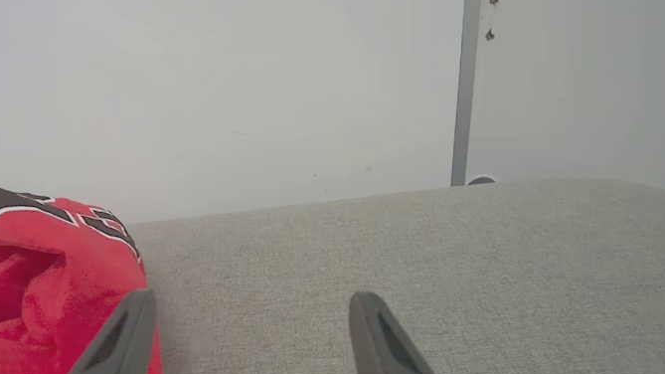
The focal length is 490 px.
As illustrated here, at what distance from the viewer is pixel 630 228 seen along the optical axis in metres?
0.370

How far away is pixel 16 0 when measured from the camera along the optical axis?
0.456 meters

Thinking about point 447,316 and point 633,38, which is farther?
point 633,38

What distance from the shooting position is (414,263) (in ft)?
1.070

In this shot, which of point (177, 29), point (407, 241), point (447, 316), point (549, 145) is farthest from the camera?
point (549, 145)

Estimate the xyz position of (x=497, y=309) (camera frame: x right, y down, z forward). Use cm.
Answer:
(8.9, 6.8, 28.5)

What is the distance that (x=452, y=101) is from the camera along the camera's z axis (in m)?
0.566

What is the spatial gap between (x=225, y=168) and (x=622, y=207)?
37.4cm

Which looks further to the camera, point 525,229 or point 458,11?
point 458,11

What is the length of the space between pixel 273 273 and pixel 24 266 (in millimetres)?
157

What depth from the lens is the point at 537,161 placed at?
0.660 metres

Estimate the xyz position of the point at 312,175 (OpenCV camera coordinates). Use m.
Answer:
(-0.024, -0.012, 0.578)

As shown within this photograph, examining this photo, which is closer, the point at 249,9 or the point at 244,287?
the point at 244,287

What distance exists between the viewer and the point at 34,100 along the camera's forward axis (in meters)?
0.498

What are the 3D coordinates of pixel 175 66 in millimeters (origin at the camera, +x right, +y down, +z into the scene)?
(-165, -127, 506)

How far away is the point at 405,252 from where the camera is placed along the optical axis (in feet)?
1.108

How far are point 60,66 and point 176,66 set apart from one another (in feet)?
0.409

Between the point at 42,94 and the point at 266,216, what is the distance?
0.305 m

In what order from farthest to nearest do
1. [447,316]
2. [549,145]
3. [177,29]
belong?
[549,145], [177,29], [447,316]

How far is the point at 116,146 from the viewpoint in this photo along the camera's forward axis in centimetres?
53.1

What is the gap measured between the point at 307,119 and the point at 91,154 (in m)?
0.250

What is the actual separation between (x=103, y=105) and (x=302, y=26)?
0.230 metres

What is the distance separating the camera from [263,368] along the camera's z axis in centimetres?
24.6
